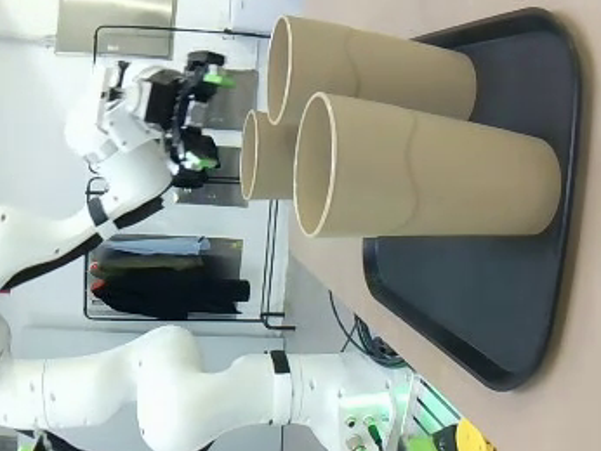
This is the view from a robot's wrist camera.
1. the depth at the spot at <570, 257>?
0.37 meters.
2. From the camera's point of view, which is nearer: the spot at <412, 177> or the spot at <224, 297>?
The spot at <412, 177>.
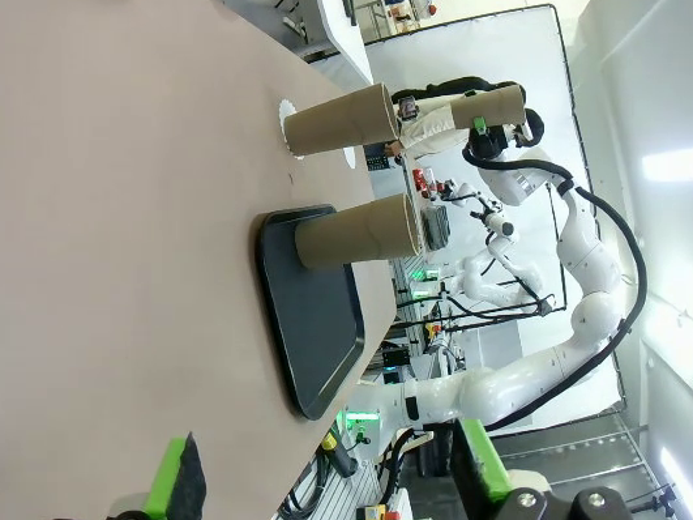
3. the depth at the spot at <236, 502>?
0.38 meters.
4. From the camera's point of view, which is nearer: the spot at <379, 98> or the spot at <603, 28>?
The spot at <379, 98>.
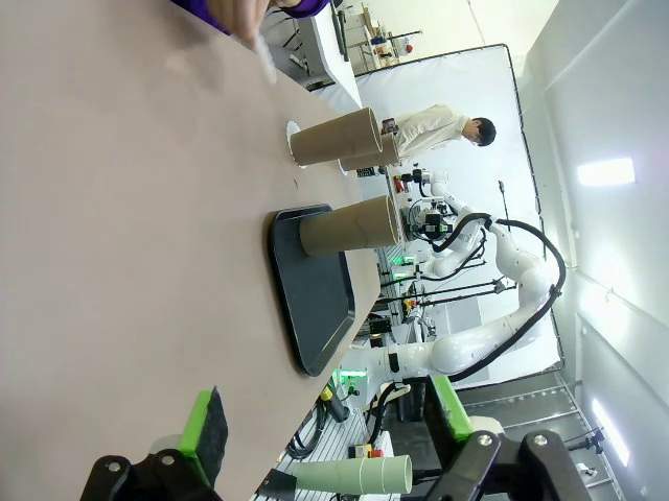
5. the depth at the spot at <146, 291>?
0.29 meters.
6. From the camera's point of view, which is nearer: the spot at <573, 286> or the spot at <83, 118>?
The spot at <83, 118>.
